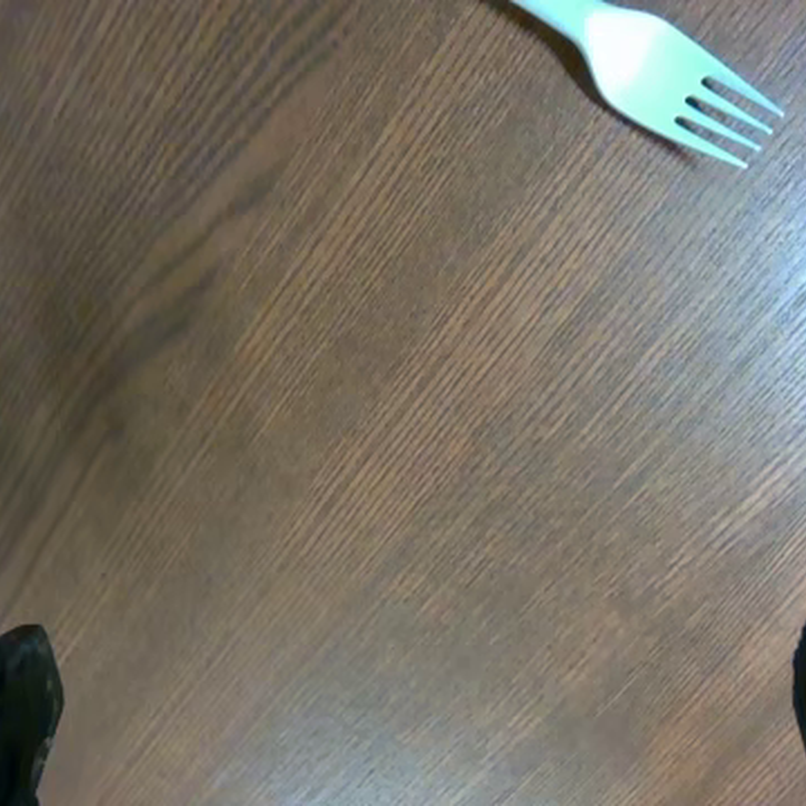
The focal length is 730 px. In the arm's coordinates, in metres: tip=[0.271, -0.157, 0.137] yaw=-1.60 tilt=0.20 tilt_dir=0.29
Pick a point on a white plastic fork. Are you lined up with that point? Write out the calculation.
White plastic fork: pixel (654, 70)
Spot straight below the gripper: (438, 400)
Gap right in the picture ≈ 0.059 m
Gap up in the picture ≈ 0.099 m
Picture right, in the arm's axes = (cos(yaw), sin(yaw)) = (cos(-1.60), sin(-1.60)) = (-0.029, -1.000)
Picture up, in the arm's axes = (-sin(yaw), cos(yaw)) = (1.000, -0.029)
Move = gap right · picture right + gap up · picture up = 0.059 · (-0.029, -1.000) + 0.099 · (1.000, -0.029) = (0.097, -0.062) m
Goal = tip + move = (0.271, -0.157) + (0.097, -0.062) = (0.368, -0.219) m
Length of the move = √(0.097² + (-0.062)²) = 0.115 m
Lined up (within 0.02 m)? 0.115 ≥ 0.02, so no
